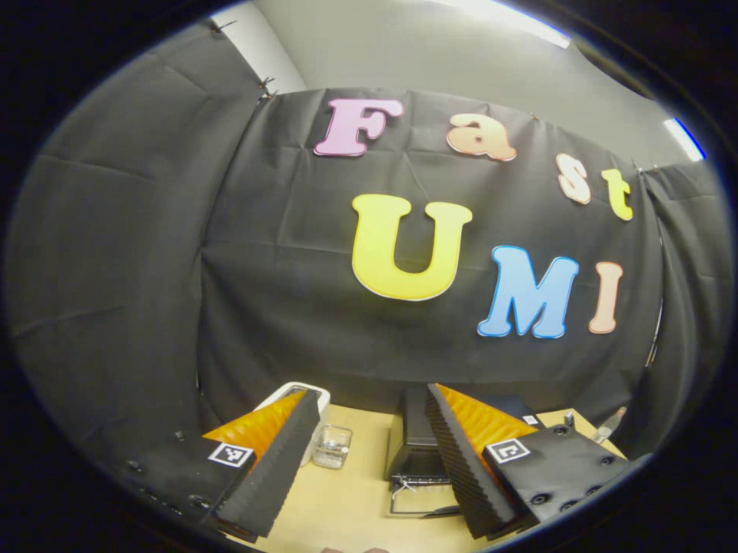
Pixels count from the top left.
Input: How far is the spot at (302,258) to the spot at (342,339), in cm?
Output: ~30.3 cm
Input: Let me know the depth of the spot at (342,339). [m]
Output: Estimated at 0.712 m.
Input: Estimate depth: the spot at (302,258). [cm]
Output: It's roughly 71.9 cm from the lens.
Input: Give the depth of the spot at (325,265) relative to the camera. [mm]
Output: Somewhere near 715 mm.
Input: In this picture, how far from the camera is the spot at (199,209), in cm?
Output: Somewhere near 62.6 cm.
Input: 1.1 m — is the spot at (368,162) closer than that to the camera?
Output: yes
